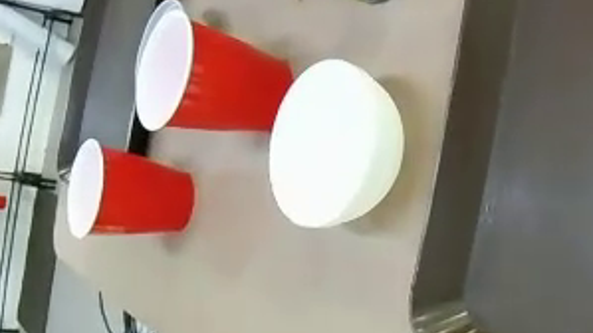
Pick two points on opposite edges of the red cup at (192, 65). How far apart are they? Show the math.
True span: about 12.6 cm
Edge pixels: (137, 65), (288, 65)
Span in the image = 288 - 137 = 151 px
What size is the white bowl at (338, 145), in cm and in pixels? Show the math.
True span: about 10.8 cm
Edge pixels: (337, 60), (337, 222)
Span in the image = 222 - 60 = 162 px
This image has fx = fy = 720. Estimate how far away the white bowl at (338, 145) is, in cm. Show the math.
Distance from the camera = focal length * true span / span in the image = 720 * 10.8 / 162 = 48.0 cm
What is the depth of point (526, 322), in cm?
37.3
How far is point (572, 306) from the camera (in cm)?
35.0
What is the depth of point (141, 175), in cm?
69.1
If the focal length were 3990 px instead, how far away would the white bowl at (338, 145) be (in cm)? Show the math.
Distance from the camera = focal length * true span / span in the image = 3990 * 10.8 / 162 = 266.0 cm
